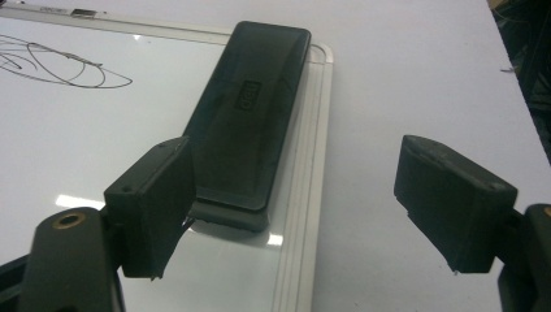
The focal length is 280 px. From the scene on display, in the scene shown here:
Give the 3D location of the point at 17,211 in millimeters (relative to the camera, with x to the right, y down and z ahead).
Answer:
(-136, 29, 148)

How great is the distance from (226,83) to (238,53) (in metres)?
0.025

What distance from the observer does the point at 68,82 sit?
19.3 centimetres

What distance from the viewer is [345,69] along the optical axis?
218mm

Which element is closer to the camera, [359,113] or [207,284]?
[207,284]

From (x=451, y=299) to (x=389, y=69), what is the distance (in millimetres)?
160

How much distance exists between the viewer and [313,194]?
6.01 inches

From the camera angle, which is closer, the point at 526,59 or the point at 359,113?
the point at 359,113

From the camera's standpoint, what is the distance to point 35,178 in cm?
15.8

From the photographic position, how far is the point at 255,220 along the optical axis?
125 millimetres

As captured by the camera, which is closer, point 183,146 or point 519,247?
point 519,247

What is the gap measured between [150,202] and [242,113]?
0.274 feet

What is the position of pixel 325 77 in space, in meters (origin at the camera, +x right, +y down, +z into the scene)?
(0.035, -0.055, 0.197)

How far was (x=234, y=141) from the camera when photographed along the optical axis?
13.6 centimetres

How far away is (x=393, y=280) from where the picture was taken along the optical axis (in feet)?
0.462

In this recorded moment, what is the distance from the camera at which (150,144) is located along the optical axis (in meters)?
0.170

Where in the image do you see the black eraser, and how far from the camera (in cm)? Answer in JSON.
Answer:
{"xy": [250, 111], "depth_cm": 14.6}

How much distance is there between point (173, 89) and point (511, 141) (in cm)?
23.0
